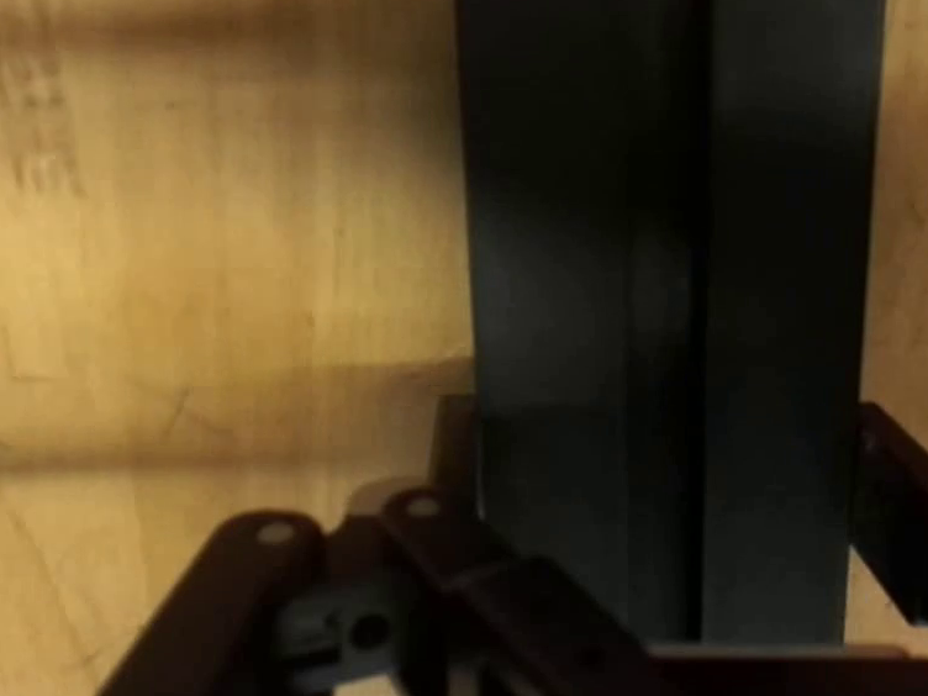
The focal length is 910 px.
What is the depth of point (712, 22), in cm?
12.8
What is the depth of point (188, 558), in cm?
19.5
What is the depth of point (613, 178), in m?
0.133
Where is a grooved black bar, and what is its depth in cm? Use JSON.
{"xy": [794, 0], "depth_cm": 12.6}
